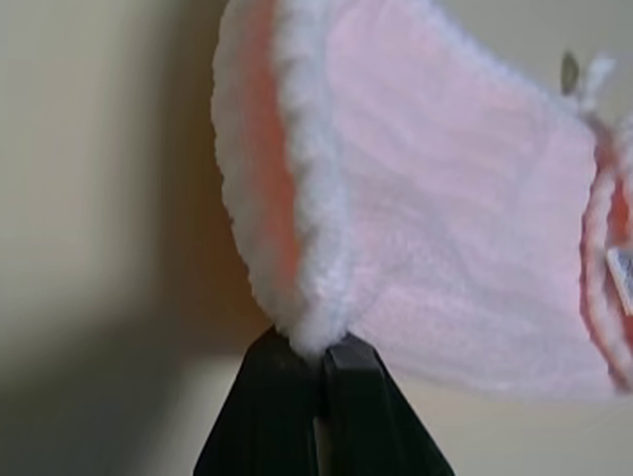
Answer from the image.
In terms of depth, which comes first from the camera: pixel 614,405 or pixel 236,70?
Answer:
pixel 236,70
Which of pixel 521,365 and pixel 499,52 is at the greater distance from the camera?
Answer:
pixel 499,52
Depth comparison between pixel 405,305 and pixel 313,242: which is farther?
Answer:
pixel 405,305
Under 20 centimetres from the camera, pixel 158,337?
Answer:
Yes
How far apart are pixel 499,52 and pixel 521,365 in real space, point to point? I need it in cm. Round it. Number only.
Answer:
15
